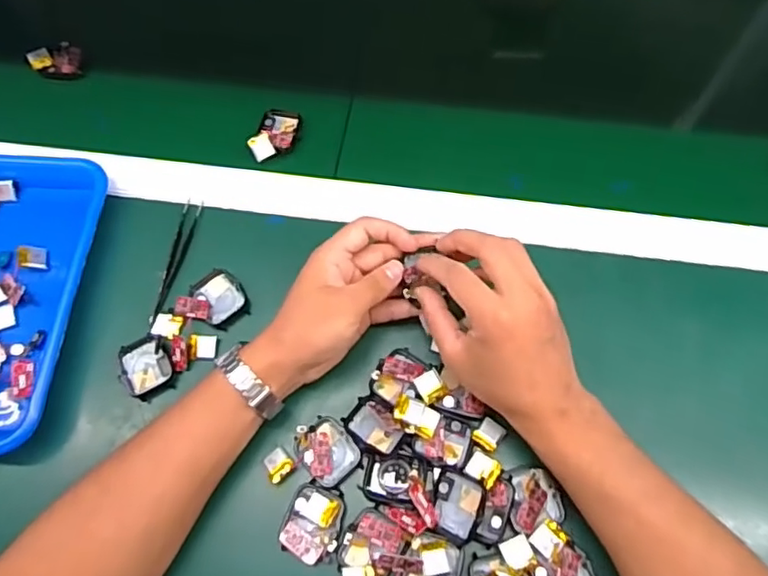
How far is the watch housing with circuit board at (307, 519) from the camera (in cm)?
42.2
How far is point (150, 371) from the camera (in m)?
0.47
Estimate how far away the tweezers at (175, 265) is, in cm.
51.0
